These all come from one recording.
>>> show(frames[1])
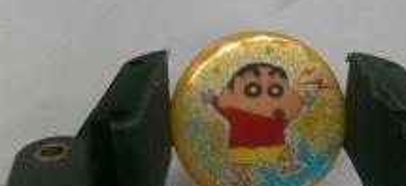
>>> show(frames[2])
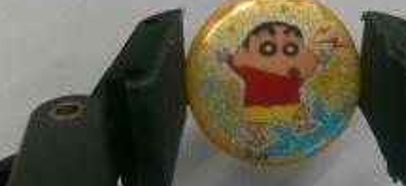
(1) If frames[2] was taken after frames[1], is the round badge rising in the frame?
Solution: Yes.
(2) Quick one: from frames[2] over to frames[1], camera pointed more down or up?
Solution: Up.
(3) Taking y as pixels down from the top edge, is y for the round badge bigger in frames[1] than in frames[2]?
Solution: Yes.
